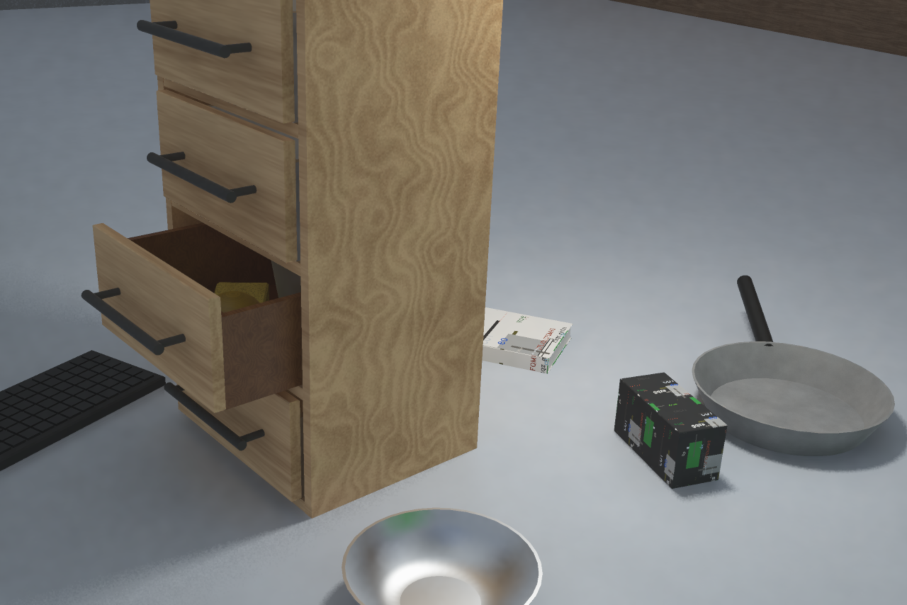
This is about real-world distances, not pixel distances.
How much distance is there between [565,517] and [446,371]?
19.7 cm

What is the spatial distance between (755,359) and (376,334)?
0.594 m

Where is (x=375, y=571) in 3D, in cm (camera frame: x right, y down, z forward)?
(-7.2, 24.8, 97.5)

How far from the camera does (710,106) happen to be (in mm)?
2939

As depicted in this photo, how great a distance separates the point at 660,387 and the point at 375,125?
0.477 meters

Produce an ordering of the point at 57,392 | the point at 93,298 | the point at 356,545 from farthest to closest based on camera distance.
the point at 57,392
the point at 93,298
the point at 356,545

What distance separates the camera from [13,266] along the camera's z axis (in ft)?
5.438

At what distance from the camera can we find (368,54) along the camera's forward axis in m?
0.932

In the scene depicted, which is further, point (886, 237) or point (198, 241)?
point (886, 237)

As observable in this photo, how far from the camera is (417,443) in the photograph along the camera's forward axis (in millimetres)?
1143

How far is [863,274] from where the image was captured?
178.2 cm

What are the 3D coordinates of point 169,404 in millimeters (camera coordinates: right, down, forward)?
(-343, 123, 1278)

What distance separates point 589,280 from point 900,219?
2.487 feet

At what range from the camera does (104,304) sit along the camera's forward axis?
40.75 inches

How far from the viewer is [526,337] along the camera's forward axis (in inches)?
56.75

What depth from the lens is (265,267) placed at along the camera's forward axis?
124.2cm

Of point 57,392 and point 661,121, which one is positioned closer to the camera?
point 57,392
